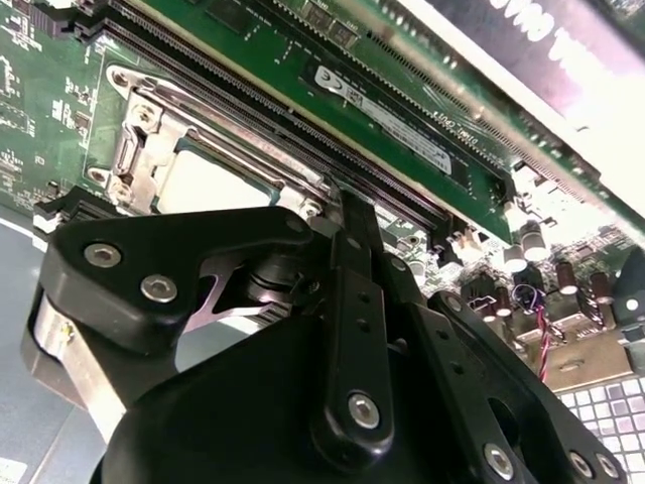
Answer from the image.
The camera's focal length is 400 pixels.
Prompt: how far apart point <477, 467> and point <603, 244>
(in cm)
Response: About 13 cm apart.

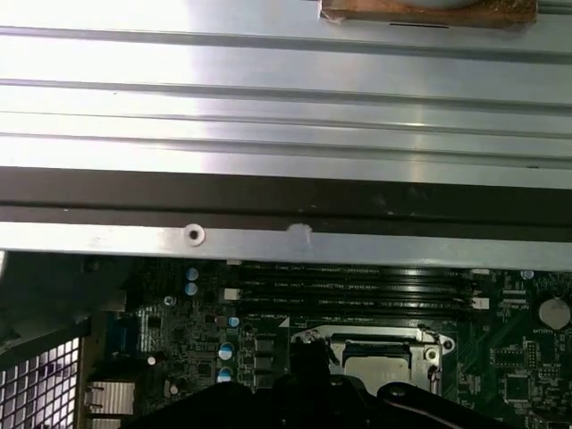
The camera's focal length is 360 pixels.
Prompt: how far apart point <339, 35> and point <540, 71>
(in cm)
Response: About 15 cm apart.

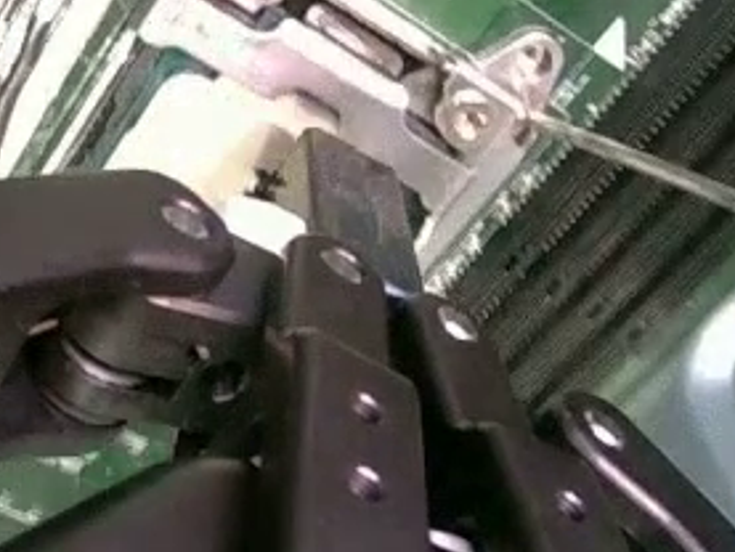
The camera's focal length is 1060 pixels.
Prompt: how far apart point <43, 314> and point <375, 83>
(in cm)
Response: About 8 cm apart.

